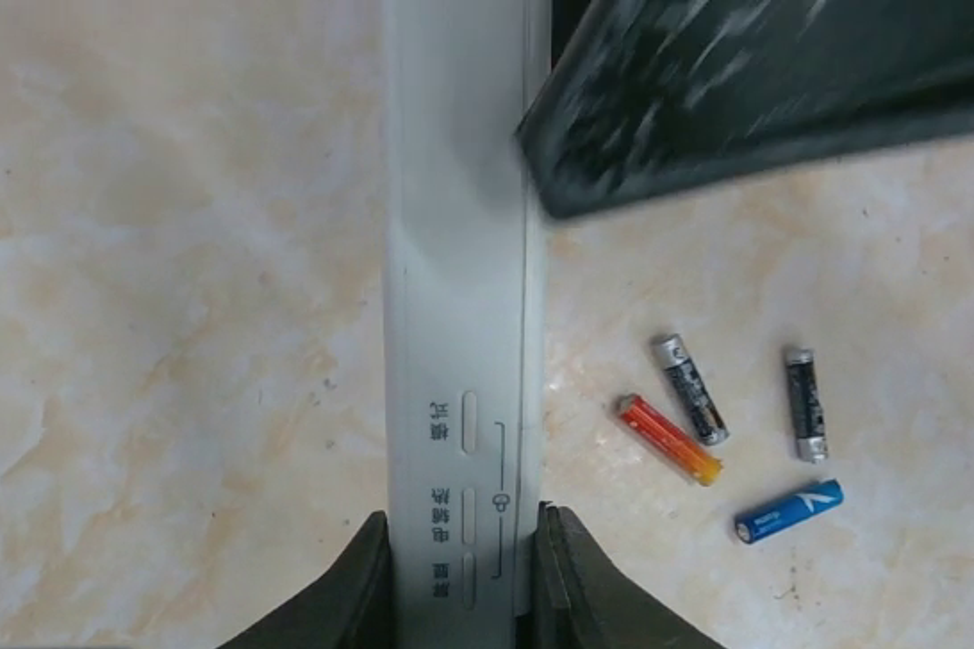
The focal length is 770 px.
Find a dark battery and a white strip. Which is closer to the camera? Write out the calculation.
Dark battery: at (676, 364), depth ~ 27.5 cm
White strip: at (466, 45), depth ~ 10.6 cm
Compare the depths: 10.6 < 27.5
Closer: white strip
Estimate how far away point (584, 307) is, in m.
0.273
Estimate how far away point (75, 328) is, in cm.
23.0
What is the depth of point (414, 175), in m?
0.109
